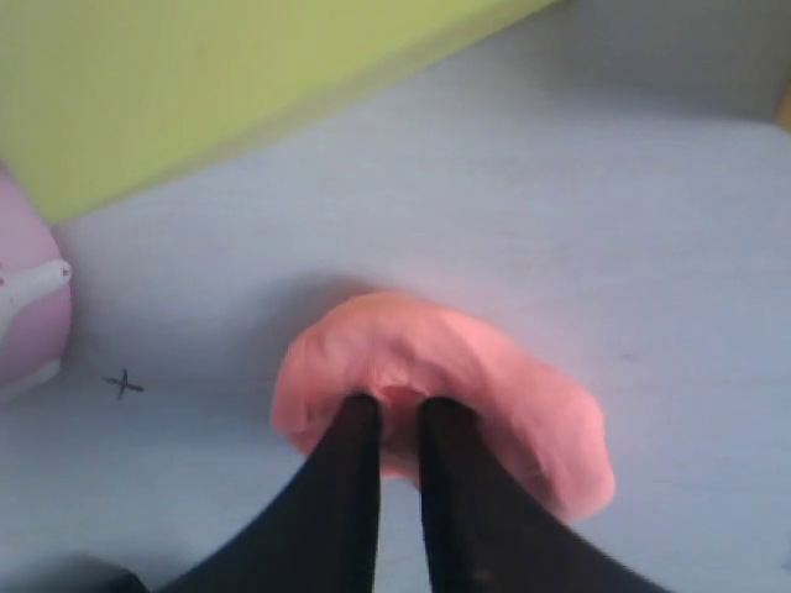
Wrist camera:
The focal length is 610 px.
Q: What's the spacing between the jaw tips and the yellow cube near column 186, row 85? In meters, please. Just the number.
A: 0.084
